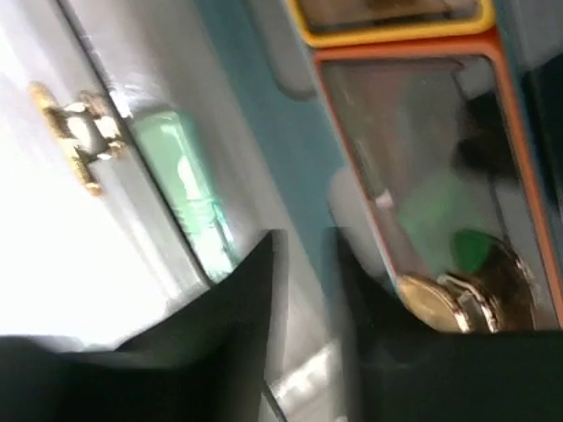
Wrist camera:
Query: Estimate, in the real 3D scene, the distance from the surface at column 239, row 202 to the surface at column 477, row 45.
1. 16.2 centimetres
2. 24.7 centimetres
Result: 1
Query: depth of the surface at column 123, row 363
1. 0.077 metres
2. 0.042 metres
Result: 2
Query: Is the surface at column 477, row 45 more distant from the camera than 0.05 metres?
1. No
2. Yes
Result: 2
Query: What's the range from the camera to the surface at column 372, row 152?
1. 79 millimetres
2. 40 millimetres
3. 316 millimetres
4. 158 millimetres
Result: 4
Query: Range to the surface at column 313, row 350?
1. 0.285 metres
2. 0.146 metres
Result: 1
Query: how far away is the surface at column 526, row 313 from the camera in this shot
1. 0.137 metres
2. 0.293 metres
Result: 1
